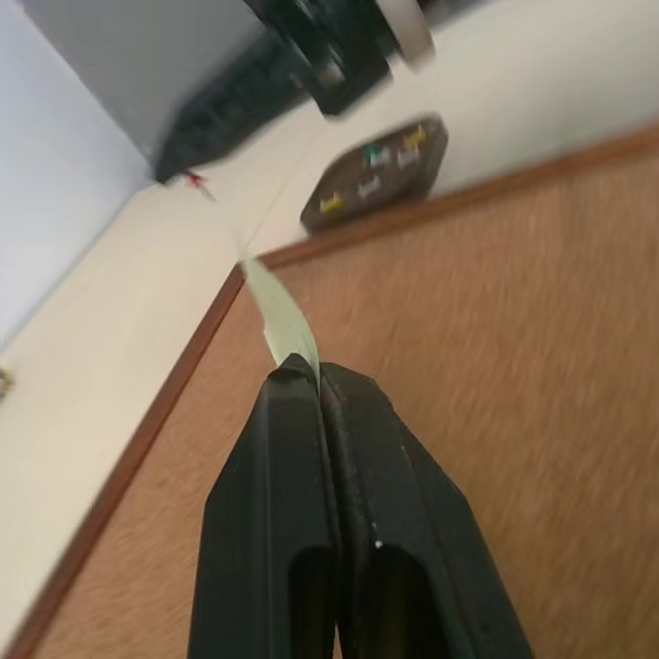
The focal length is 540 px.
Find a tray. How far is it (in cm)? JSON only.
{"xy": [375, 173], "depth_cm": 32.2}
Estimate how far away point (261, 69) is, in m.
0.186
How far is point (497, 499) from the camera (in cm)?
13.9
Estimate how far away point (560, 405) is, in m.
0.146
